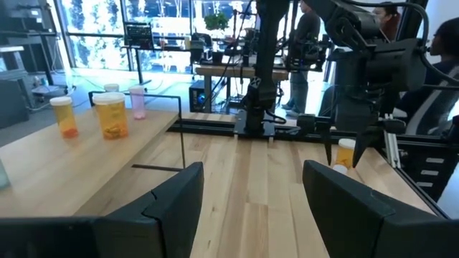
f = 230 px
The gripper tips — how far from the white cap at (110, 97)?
roughly 317mm
